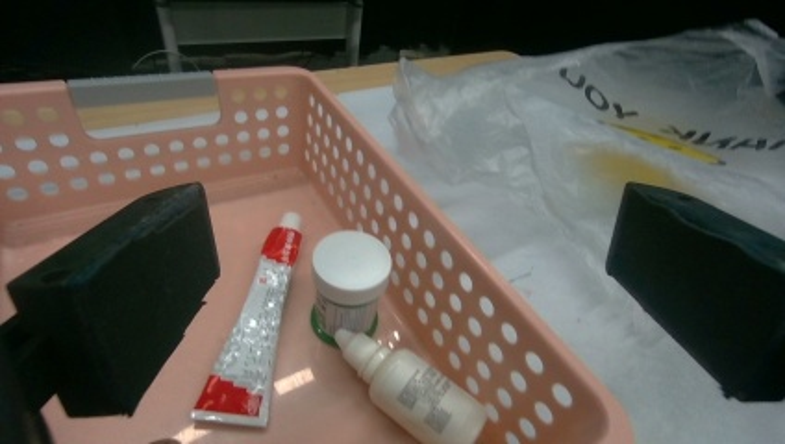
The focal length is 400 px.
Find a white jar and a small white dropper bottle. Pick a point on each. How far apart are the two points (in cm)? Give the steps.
White jar: pixel (348, 272), depth ~ 19.6 cm
Small white dropper bottle: pixel (413, 389), depth ~ 18.3 cm
Difference in the image plane ~ 6.1 cm
Depth difference = 19.6 - 18.3 = 1.3 cm
Straight-line distance = sqrt(difference in the image plane**2 + depth difference**2) = sqrt(6.1**2 + 1.3**2) = 6.2 cm
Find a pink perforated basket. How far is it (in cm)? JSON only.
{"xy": [463, 306], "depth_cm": 19.1}
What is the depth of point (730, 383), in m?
0.060
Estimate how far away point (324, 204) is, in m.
0.305
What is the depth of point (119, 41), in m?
1.353
